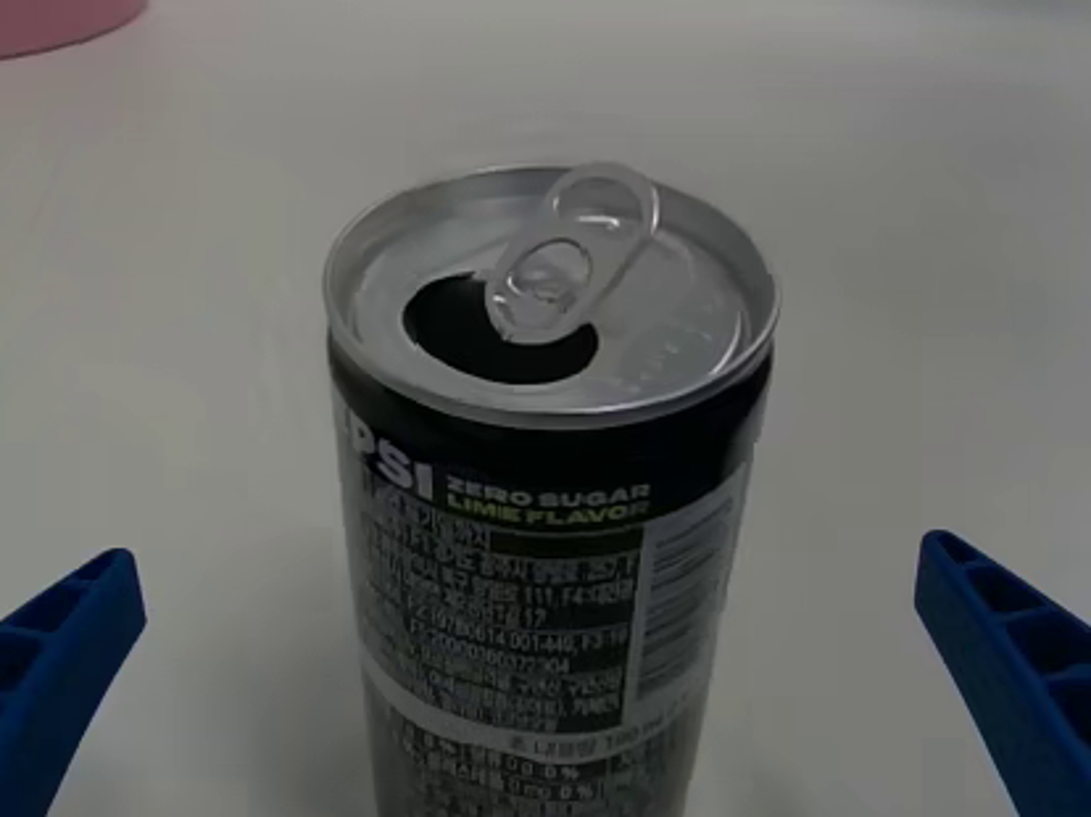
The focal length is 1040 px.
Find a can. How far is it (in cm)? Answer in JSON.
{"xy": [549, 538], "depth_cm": 10.9}
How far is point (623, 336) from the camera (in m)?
0.115
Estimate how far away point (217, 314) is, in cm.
28.8
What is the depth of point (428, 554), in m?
0.115
